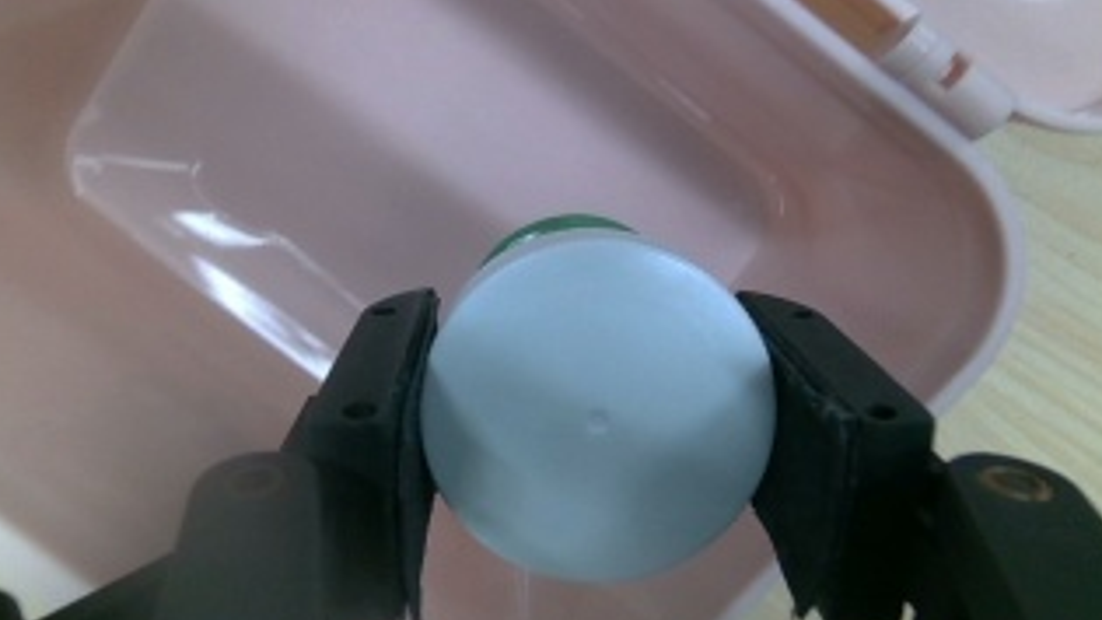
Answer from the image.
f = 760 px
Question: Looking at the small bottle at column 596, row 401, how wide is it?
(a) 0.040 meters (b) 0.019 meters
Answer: (a) 0.040 meters

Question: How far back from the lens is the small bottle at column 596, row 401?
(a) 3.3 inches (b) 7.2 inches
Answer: (a) 3.3 inches

